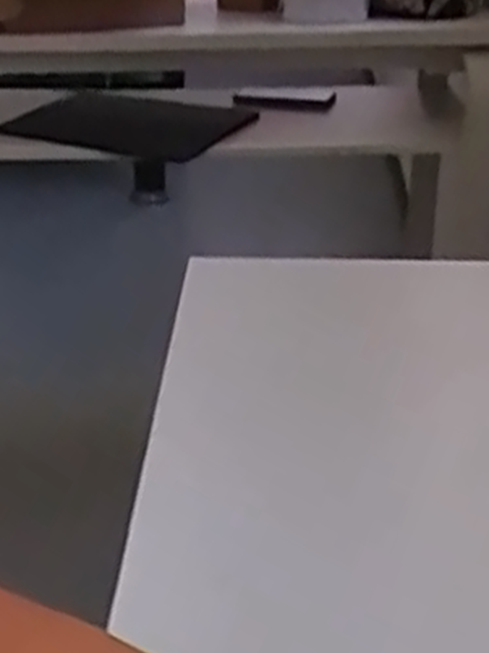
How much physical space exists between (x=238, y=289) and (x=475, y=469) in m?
0.209

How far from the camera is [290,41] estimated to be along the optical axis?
1.431m

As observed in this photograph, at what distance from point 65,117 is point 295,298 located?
970 mm

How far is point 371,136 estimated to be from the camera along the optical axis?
151.4 cm

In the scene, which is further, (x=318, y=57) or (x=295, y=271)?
(x=318, y=57)

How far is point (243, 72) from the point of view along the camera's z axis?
157.1 centimetres

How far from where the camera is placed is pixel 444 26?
4.580 feet

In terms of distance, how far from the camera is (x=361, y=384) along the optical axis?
743mm

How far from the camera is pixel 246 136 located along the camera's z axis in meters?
1.541

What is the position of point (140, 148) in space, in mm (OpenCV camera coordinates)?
(-158, -271, 1526)

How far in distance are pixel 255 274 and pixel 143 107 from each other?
98.1cm

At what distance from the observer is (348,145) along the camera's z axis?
1.494m

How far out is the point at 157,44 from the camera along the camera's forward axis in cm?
145.0

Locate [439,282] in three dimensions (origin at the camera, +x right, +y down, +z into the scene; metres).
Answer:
(0.137, -0.031, 0.724)

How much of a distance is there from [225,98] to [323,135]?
0.663 ft

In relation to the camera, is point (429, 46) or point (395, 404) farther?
point (429, 46)

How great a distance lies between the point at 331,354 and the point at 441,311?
0.281ft

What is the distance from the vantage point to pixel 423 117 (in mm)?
1499

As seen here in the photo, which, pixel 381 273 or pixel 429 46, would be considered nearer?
pixel 381 273

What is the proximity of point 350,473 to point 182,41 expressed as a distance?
895 millimetres

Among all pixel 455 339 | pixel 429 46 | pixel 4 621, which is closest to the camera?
pixel 4 621

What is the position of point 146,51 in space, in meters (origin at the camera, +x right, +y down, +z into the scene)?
(-0.143, -0.404, 1.467)

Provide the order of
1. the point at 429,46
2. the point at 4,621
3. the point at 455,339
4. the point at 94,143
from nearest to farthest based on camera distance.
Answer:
1. the point at 4,621
2. the point at 455,339
3. the point at 429,46
4. the point at 94,143
